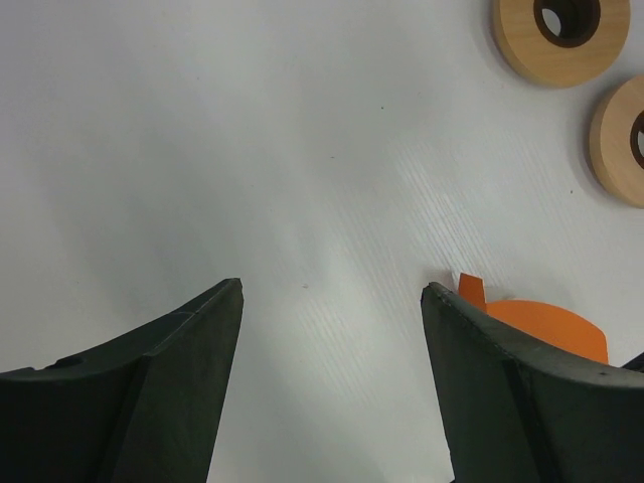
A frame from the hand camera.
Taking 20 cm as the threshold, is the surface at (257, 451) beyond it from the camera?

Yes

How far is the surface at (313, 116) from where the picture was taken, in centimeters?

31.8

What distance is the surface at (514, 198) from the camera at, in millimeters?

346

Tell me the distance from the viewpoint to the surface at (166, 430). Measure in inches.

3.3

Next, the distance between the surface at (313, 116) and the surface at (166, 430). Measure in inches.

10.8

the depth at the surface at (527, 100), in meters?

0.346

